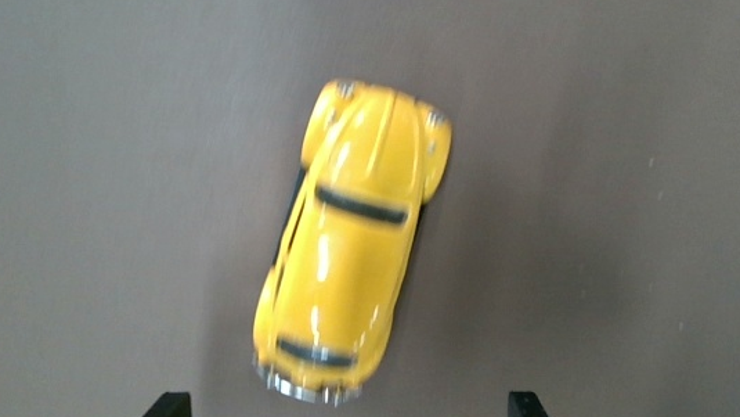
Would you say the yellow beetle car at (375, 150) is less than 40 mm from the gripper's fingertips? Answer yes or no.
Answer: No
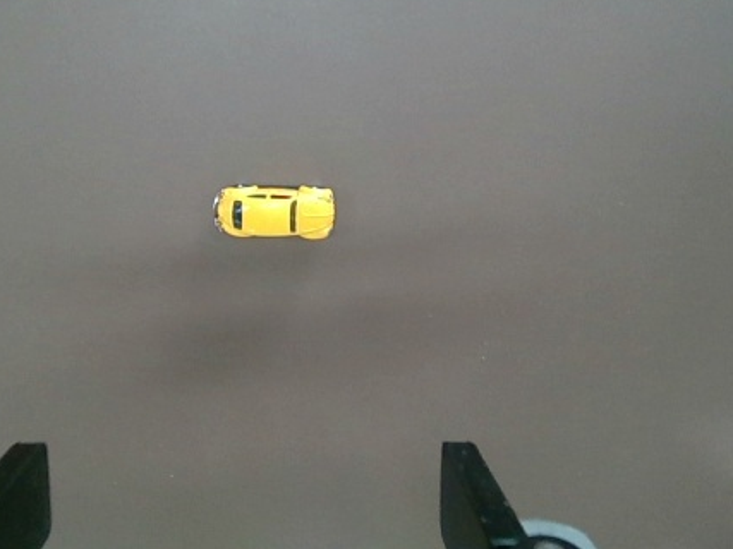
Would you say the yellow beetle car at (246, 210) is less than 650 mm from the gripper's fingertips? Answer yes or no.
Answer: Yes
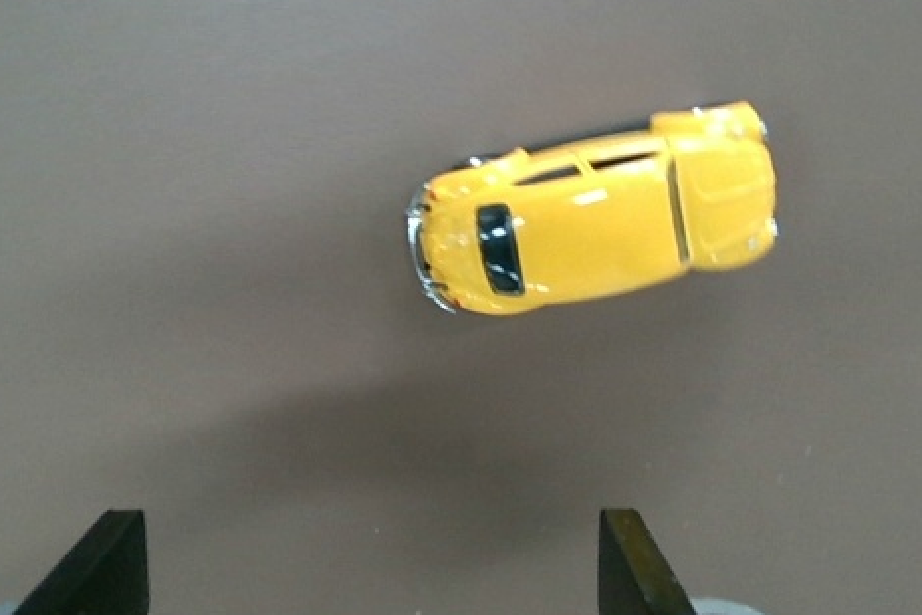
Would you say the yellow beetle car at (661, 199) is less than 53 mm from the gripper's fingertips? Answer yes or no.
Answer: No
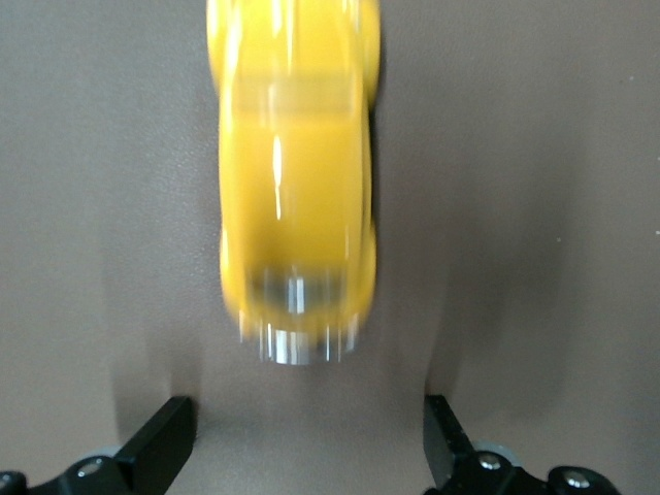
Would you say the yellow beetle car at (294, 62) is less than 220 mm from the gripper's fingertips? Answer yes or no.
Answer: Yes
